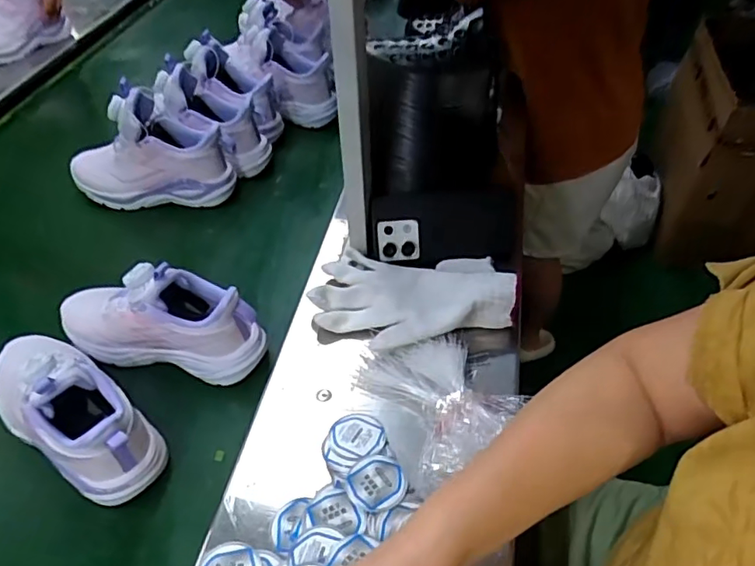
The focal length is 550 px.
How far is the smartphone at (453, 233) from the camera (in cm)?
62.0
